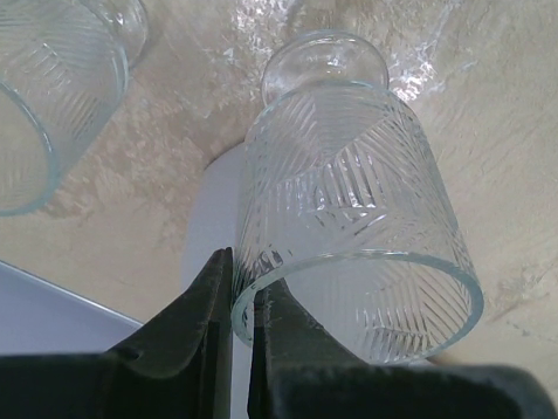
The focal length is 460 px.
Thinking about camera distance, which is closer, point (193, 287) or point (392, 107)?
point (193, 287)

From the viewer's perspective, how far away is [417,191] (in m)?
0.120

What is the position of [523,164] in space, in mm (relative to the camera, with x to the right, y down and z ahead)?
(139, -26, 260)

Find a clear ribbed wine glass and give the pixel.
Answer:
(351, 218)

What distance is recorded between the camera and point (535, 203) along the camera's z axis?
0.277 m

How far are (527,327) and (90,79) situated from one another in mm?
349

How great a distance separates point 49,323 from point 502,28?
0.423m

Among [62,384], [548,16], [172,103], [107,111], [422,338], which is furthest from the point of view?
[172,103]

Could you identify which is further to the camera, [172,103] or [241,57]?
[172,103]

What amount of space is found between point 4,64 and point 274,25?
0.425 ft

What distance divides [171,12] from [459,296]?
18.8 centimetres

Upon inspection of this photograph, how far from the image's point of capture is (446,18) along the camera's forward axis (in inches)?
8.35

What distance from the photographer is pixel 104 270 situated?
1.208 feet

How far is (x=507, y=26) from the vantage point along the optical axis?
21.1 cm

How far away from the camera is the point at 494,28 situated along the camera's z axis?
213mm

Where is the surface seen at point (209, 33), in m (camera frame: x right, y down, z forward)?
(-0.036, -0.090, 0.229)

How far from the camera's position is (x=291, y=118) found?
141 mm

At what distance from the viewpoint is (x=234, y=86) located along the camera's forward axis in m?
0.248
